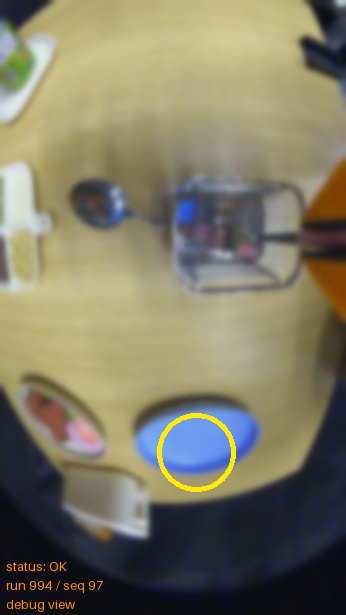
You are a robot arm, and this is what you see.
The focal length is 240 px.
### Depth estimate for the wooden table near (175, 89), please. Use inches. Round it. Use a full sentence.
The distance from the camera to the wooden table near (175, 89) is 7 in.

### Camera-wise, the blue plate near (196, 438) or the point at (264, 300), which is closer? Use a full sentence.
When the blue plate near (196, 438) and the point at (264, 300) are compared by distance to the camera, the closer is the point at (264, 300).

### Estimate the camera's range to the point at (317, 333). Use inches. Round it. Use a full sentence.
From the viewpoint of this photo, the point at (317, 333) is 12 in away.

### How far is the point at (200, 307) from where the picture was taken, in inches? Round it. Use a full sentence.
In this image, the depth of the point at (200, 307) is roughly 11 in.

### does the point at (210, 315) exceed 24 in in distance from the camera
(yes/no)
no

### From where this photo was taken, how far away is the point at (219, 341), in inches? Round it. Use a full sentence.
The camera is separated from the point at (219, 341) by 12 in.

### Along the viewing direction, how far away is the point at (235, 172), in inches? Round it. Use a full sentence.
In camera coordinates, the point at (235, 172) has a depth of 8 in.

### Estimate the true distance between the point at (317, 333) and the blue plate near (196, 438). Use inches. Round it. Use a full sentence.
The distance from the point at (317, 333) to the blue plate near (196, 438) is 11 in.

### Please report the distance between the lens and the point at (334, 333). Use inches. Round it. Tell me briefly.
The depth of the point at (334, 333) is 12 in.

